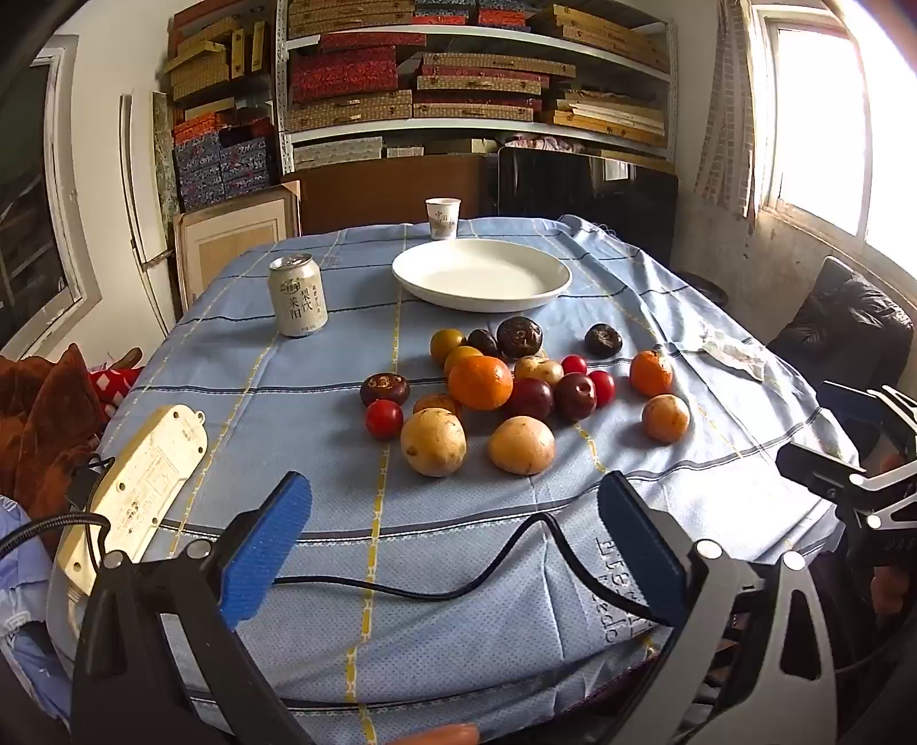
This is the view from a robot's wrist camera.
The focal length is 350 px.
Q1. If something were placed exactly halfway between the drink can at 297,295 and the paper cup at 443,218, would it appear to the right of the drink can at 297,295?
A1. Yes.

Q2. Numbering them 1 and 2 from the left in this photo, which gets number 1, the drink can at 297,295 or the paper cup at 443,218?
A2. The drink can.

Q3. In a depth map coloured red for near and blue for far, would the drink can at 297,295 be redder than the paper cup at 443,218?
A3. Yes.

